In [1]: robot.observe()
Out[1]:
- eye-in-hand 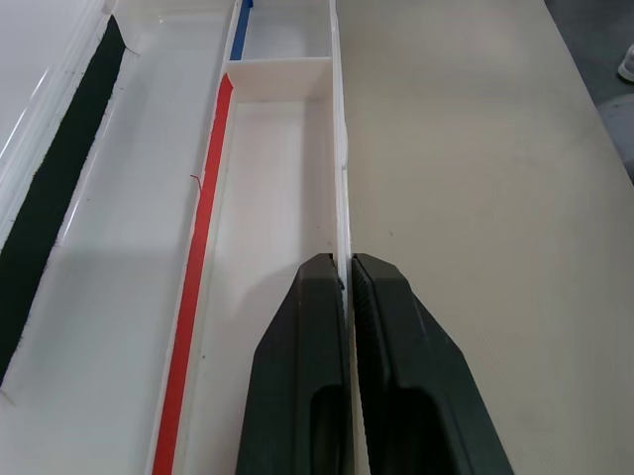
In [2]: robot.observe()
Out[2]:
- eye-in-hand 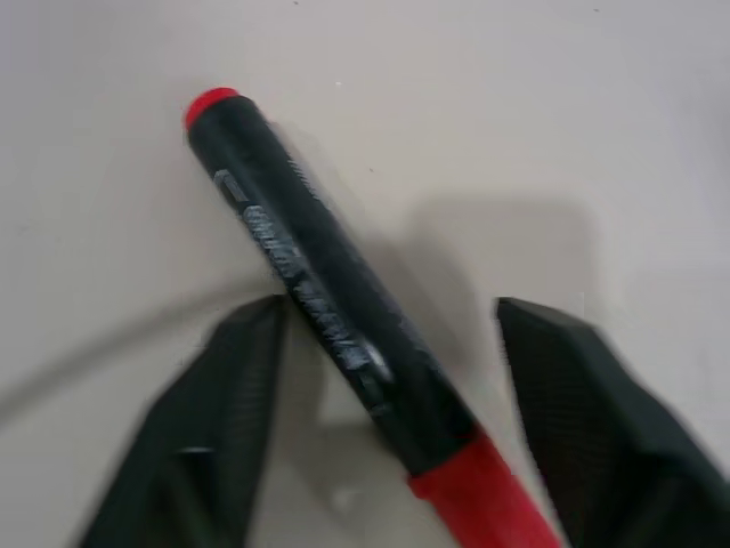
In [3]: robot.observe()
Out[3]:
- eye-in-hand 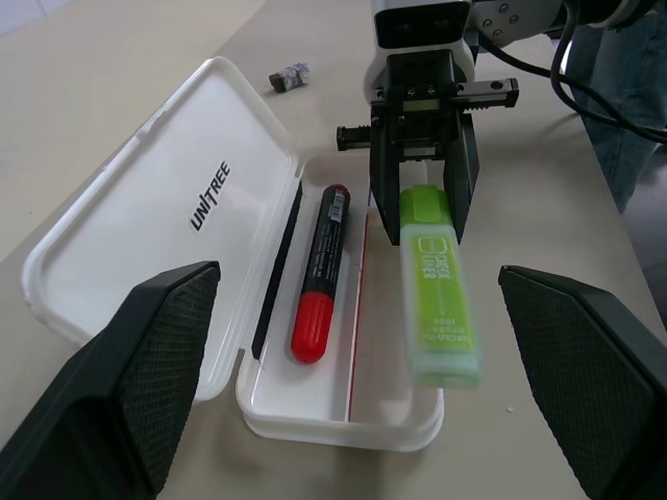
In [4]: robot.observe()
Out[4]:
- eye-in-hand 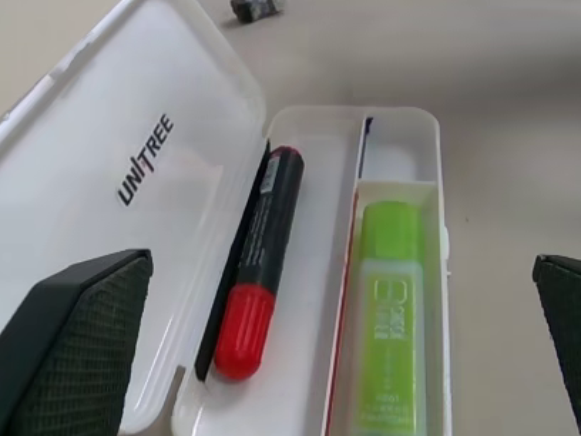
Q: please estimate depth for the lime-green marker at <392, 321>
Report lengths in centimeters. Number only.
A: 19.7
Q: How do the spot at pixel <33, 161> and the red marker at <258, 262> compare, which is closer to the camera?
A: spot at pixel <33, 161>
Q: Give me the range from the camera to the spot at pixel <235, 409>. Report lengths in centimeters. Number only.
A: 19.0
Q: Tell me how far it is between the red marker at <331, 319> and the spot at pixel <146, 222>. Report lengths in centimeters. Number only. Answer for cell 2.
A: 4.8
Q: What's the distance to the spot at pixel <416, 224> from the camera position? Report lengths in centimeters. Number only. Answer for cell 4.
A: 23.3
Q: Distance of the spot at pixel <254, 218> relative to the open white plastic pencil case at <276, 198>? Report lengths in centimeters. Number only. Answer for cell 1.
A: 1.0
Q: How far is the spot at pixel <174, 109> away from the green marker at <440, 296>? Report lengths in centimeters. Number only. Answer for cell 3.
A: 15.7
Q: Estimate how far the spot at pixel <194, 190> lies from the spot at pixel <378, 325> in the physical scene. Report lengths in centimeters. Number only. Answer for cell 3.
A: 11.4
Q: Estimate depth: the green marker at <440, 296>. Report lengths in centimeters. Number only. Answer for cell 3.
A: 15.3
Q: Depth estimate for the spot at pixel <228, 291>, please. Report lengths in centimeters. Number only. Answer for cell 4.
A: 22.2
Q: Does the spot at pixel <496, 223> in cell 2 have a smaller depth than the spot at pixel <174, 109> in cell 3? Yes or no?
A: yes
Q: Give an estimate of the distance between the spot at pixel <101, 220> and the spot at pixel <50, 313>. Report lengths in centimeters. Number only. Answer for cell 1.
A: 3.0
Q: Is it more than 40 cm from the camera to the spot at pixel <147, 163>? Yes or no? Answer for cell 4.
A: no
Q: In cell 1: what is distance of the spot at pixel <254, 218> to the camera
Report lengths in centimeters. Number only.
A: 12.0
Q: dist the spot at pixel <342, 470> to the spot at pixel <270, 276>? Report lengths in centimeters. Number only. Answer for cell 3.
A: 10.5
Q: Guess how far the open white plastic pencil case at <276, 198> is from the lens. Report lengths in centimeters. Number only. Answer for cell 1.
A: 12.3
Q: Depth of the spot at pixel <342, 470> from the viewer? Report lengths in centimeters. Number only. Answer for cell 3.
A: 16.1
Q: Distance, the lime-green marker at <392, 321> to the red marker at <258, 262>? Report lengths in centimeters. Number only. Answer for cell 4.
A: 5.6
